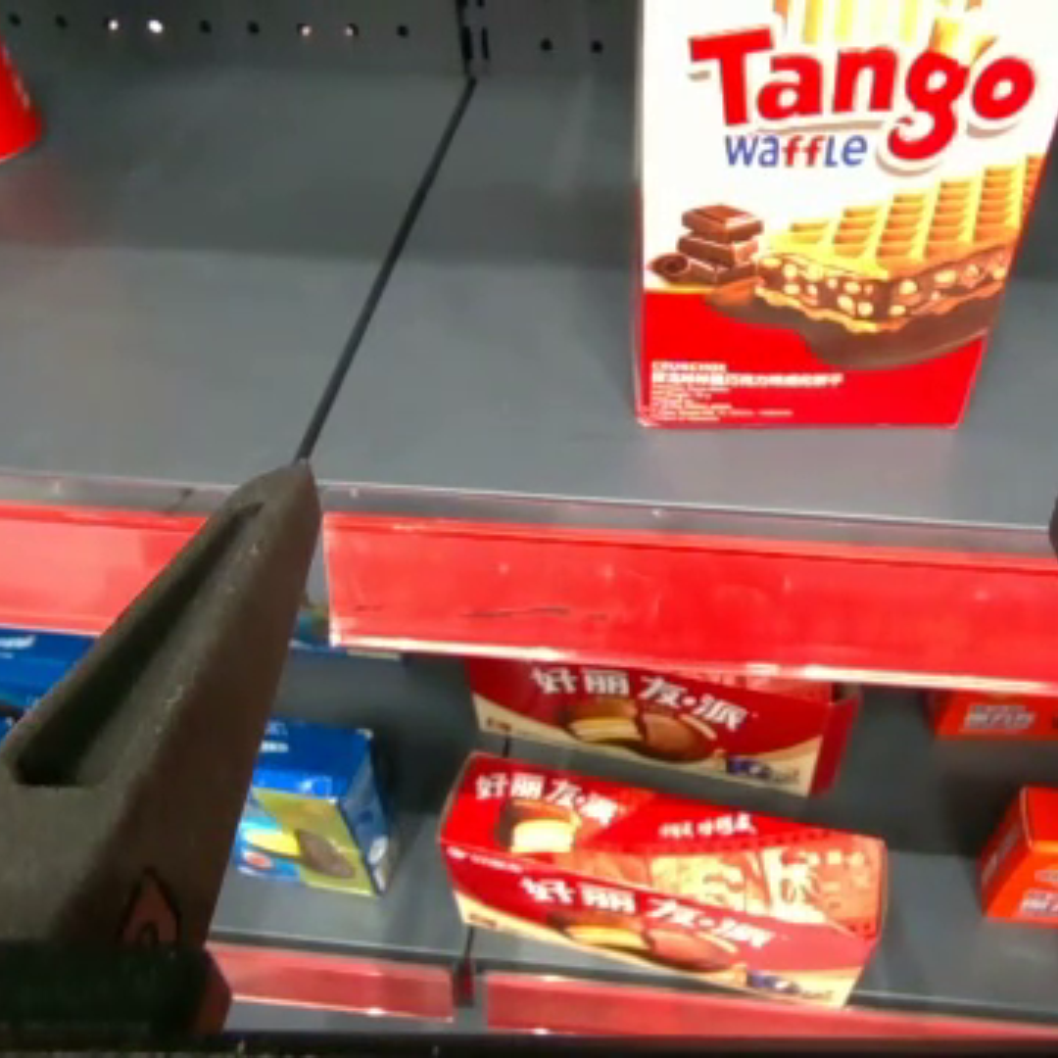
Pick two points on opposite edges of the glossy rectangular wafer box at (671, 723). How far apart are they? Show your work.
Real size ≈ 25.3 cm
Endpoints: (473, 704), (844, 741)
Size in the image = √((844 − 473)² + (741 − 704)²) = 373 px
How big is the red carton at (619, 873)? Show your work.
Real size ≈ 23.6 cm
Endpoints: (443, 836), (877, 929)
Size in the image = √((877 − 443)² + (929 − 836)²) = 444 px
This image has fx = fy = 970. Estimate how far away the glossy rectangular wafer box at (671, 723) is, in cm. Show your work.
Distance from the camera = focal length × real size / size in the image = 970 × 25.3 / 373 = 65.8 cm
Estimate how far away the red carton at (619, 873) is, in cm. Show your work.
Distance from the camera = focal length × real size / size in the image = 970 × 23.6 / 444 = 51.6 cm
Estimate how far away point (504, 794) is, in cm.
54.6
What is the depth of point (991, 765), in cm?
66.8
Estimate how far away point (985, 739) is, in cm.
68.1
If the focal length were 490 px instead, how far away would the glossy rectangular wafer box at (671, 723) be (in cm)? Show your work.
Distance from the camera = focal length × real size / size in the image = 490 × 25.3 / 373 = 33.2 cm
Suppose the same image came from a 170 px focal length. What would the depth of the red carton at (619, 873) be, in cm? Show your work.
Distance from the camera = focal length × real size / size in the image = 170 × 23.6 / 444 = 9.0 cm
